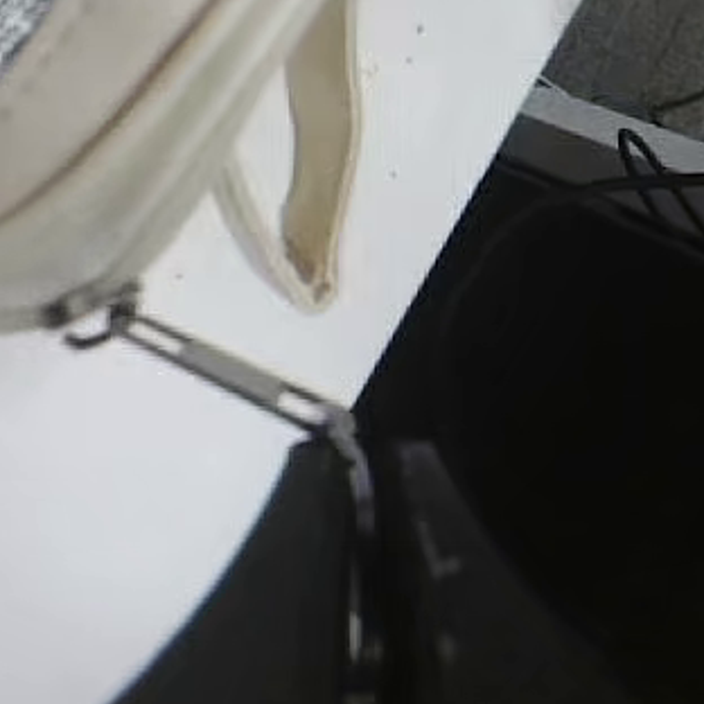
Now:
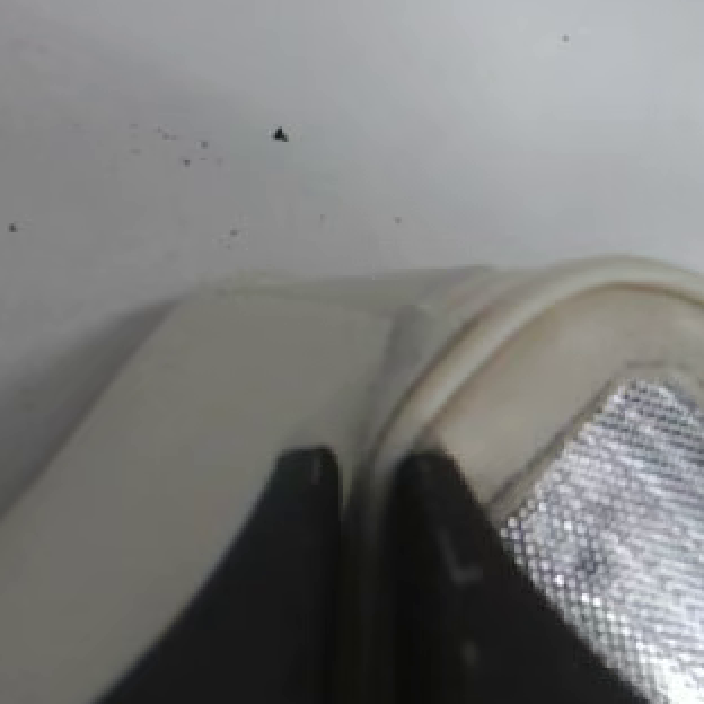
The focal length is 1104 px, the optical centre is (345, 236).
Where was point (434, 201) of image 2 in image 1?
out of view
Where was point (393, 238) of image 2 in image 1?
out of view
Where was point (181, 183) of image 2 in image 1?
out of view
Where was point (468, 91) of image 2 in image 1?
out of view
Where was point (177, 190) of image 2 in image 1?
out of view
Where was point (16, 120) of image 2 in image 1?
out of view
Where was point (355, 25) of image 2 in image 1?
out of view
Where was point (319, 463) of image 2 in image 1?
on the gripper
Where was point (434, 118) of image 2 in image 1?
out of view
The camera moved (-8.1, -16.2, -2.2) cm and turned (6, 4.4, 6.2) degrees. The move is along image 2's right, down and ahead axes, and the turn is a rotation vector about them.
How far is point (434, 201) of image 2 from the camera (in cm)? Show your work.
In image 1: out of view, so can't triangulate
Depth ~ 26.5 cm
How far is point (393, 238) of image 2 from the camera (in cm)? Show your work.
In image 1: out of view, so can't triangulate
Depth ~ 26.2 cm
